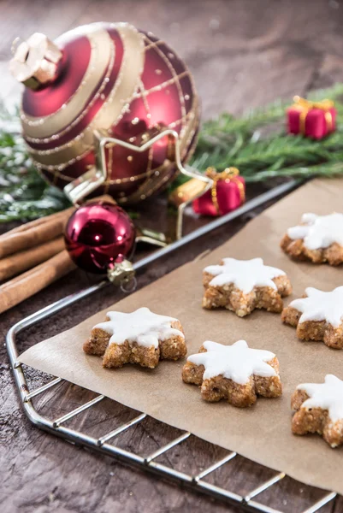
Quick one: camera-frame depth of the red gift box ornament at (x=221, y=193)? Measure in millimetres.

591

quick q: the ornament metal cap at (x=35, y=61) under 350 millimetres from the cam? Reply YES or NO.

NO

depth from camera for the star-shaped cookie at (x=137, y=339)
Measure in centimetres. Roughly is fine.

48

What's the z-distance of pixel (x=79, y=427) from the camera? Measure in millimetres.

457

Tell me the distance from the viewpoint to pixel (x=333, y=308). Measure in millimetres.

487

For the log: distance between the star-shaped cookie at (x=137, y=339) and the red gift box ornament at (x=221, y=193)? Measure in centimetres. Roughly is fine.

14

